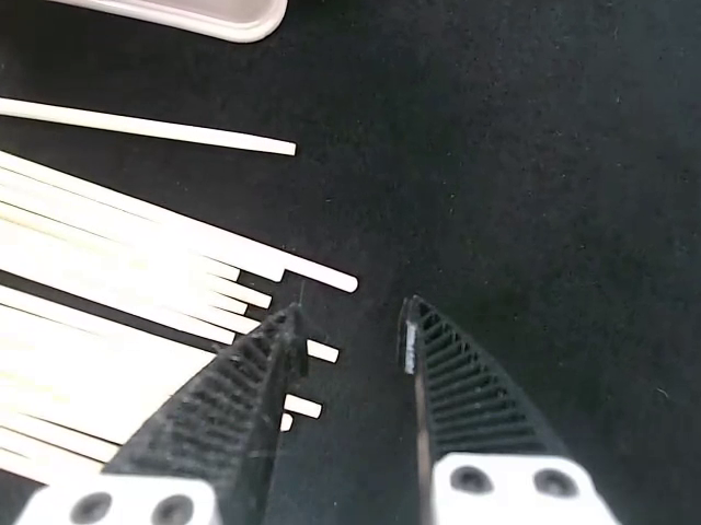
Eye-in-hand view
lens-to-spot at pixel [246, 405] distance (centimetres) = 9.6
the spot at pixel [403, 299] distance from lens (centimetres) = 18.8
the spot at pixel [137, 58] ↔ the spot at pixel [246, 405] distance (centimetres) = 15.5
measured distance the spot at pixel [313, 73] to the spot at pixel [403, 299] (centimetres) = 9.6
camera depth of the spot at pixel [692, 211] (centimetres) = 20.5
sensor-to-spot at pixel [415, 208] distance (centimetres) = 19.4
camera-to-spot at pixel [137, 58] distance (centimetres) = 19.3
